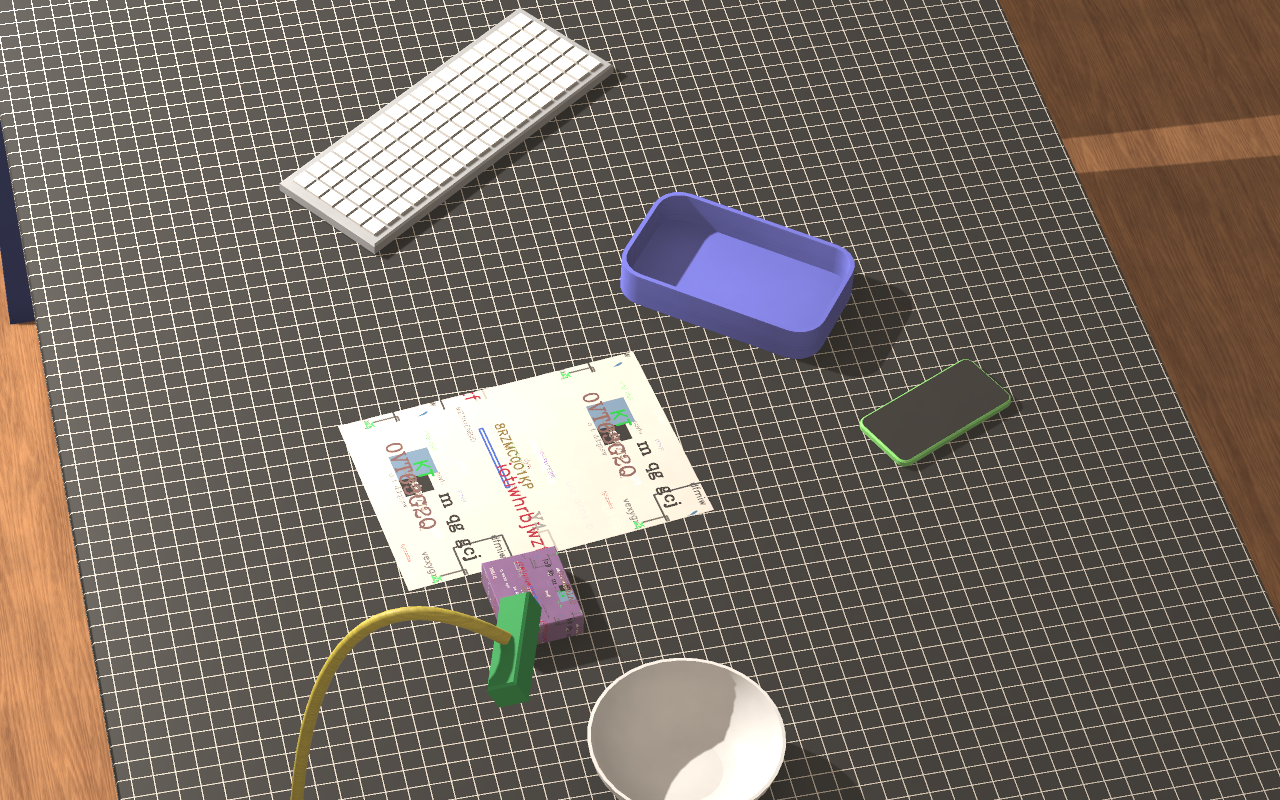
Depth comparison of the point at (x=506, y=660) and the tray at (x=737, y=275): the farther is the tray at (x=737, y=275).
The distance between the lens and the point at (x=958, y=424) is 336cm.
The point at (x=951, y=736) is at a depth of 313cm.
Looking through the camera, the point at (x=666, y=751) is about 310cm away.
The distance between the lens and the point at (x=459, y=559) is 324cm.
